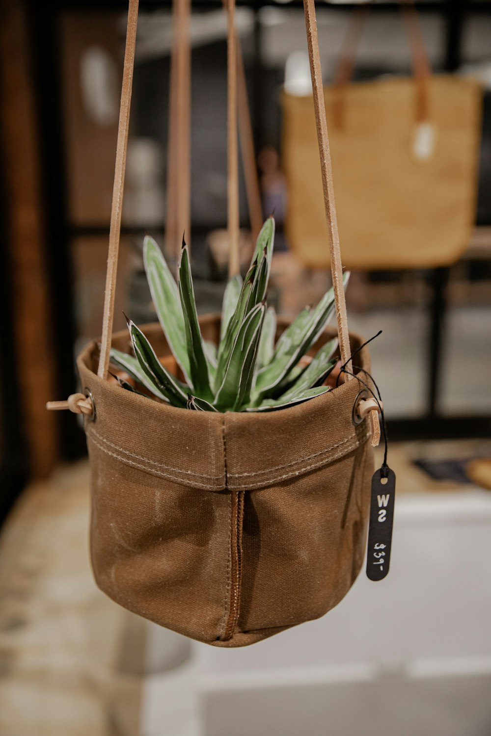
The larger object between the black price tag at [380, 524] and the stitched seam on canvas at [228, 553] turns out to be the stitched seam on canvas.
To fit around the brown waxed canvas bag at [226, 506], the fingers should spread 165 mm.
